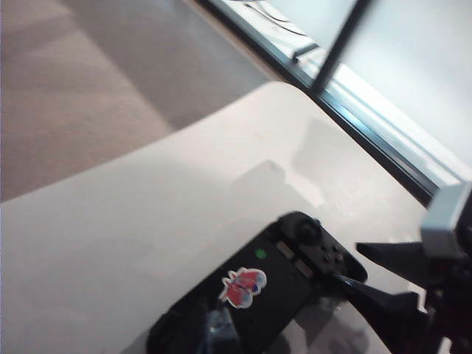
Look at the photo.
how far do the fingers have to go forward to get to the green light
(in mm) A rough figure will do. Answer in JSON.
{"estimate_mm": 196}
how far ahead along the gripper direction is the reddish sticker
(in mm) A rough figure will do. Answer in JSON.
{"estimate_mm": 165}
